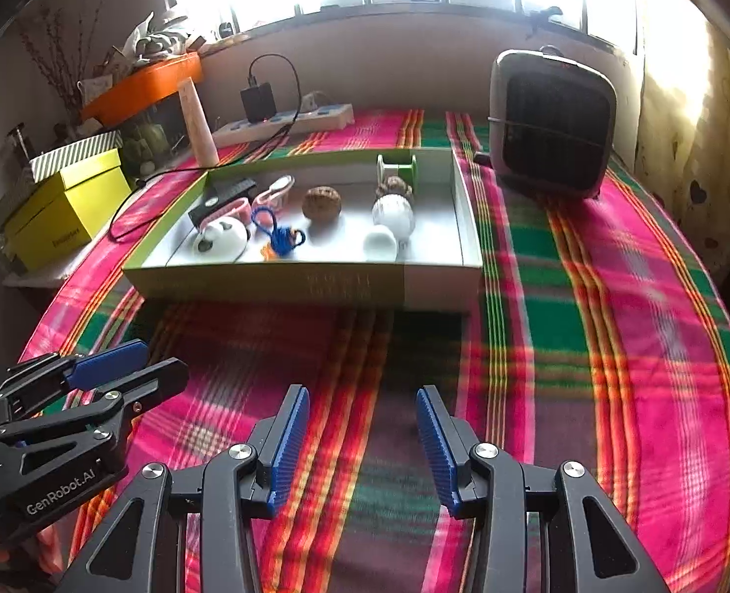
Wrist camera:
the spot at pixel (178, 212) / the spot at pixel (332, 310) distance (millimeters)	183
range to the spot at pixel (450, 233) (millimeters)	204
extra camera distance the spot at pixel (178, 212) compared to the spot at pixel (332, 310) (millimeters)	61
the spot at pixel (367, 308) to the spot at pixel (416, 250) straight line (millimeters)	56
the spot at pixel (590, 344) to the spot at pixel (402, 312) dist (millimeters)	112
relative depth the spot at pixel (416, 250) wrt the spot at pixel (402, 312) (millimeters)	32
sensor-to-spot at pixel (590, 344) distance (millimeters)	136
the spot at pixel (367, 308) camera distance (millimeters)	167
